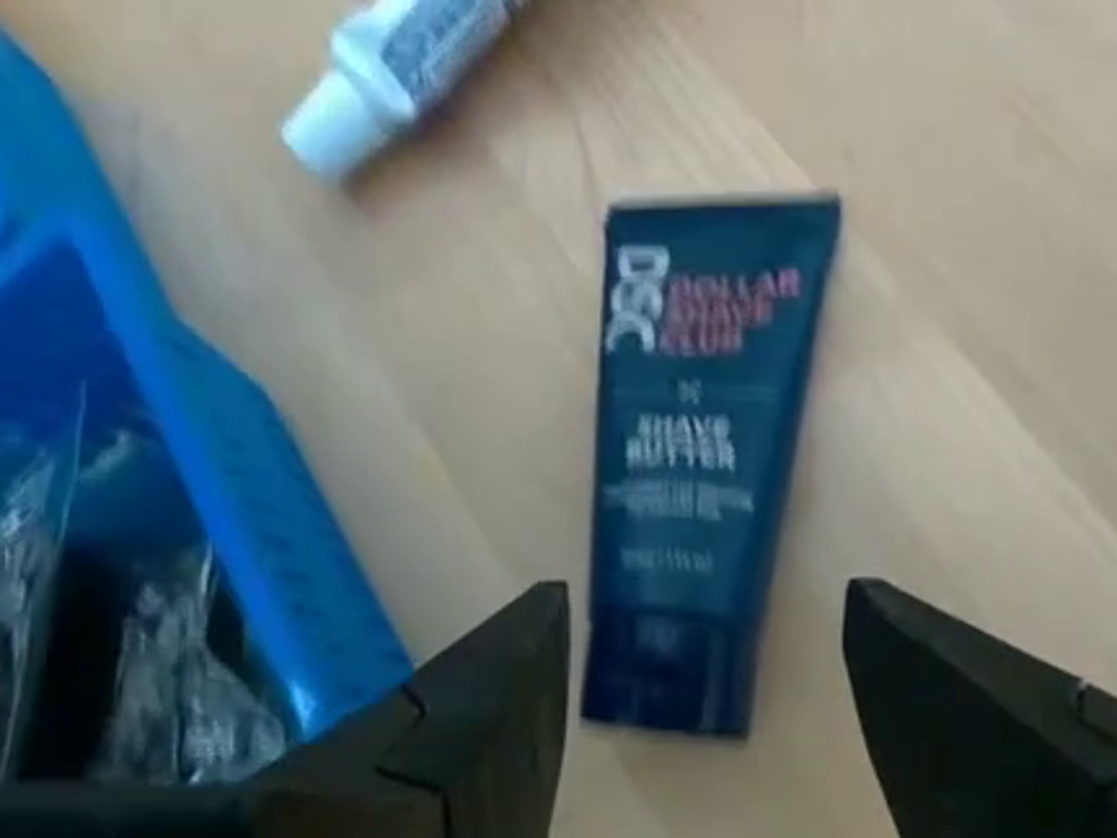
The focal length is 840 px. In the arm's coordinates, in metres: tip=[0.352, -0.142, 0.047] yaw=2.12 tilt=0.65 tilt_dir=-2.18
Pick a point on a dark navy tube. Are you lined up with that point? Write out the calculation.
Dark navy tube: at (704, 453)
Spot straight below the gripper: (730, 619)
Error right in the image ≈ -0.004 m
Error up in the image ≈ 0.027 m
Image right, in the arm's axes = (cos(yaw), sin(yaw)) = (cos(2.12), sin(2.12)) = (-0.522, 0.853)
Image up, in the arm's axes = (-sin(yaw), cos(yaw)) = (-0.853, -0.522)
Move = error right · image right + error up · image up = -0.004 · (-0.522, 0.853) + 0.027 · (-0.853, -0.522) = (-0.021, -0.018) m
New position = tip + move = (0.352, -0.142) + (-0.021, -0.018) = (0.331, -0.160) m
Length of the move = √((-0.021)² + (-0.018)²) = 0.028 m
Lined up (within 0.02 m)? 0.028 ≥ 0.02, so no
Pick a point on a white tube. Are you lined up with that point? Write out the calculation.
White tube: at (394, 60)
Spot straight below the gripper: (730, 619)
Error right in the image ≈ -0.065 m
Error up in the image ≈ 0.110 m
Image right, in the arm's axes = (cos(yaw), sin(yaw)) = (cos(2.12), sin(2.12)) = (-0.522, 0.853)
Image up, in the arm's axes = (-sin(yaw), cos(yaw)) = (-0.853, -0.522)
Move = error right · image right + error up · image up = -0.065 · (-0.522, 0.853) + 0.110 · (-0.853, -0.522) = (-0.060, -0.113) m
New position = tip + move = (0.352, -0.142) + (-0.060, -0.113) = (0.292, -0.255) m
Length of the move = √((-0.060)² + (-0.113)²) = 0.128 m
Lined up (within 0.02 m)? 0.128 ≥ 0.02, so no
